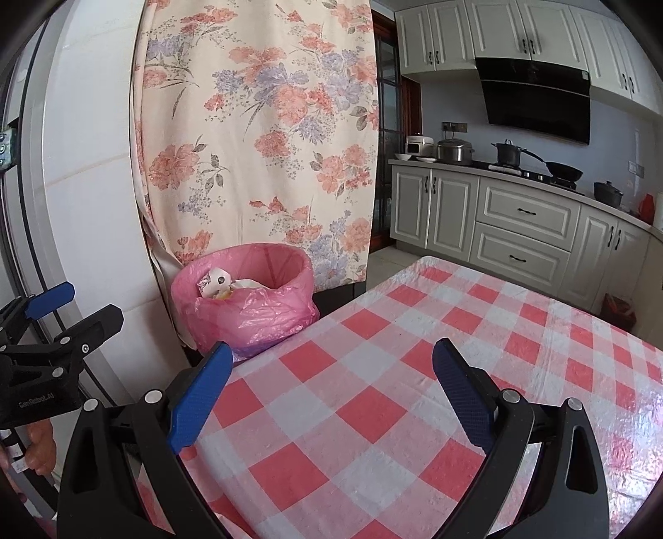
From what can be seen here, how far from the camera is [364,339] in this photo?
350mm

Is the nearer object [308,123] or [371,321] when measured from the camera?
[371,321]

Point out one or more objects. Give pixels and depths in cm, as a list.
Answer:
- pink liner (248, 314): 29.8 cm
- desk (414, 373): 28.7 cm

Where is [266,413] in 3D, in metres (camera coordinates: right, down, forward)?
(-0.074, 0.154, 0.245)

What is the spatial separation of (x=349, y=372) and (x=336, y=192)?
21.55 inches

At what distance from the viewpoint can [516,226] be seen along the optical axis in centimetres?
134.0

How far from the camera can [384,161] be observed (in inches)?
85.11

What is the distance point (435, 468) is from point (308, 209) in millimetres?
621

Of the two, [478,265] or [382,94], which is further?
[382,94]

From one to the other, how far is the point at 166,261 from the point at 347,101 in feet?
2.113

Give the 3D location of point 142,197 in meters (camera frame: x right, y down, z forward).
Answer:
(-0.357, -0.143, 0.365)

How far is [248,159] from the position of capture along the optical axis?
0.522m

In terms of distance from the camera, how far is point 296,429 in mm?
227

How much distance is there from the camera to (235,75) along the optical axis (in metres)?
0.412

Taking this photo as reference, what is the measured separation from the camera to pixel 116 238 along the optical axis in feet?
1.163

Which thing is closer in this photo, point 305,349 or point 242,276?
point 305,349

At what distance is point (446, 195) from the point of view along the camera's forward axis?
1.670 meters

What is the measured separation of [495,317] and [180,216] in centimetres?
61.6
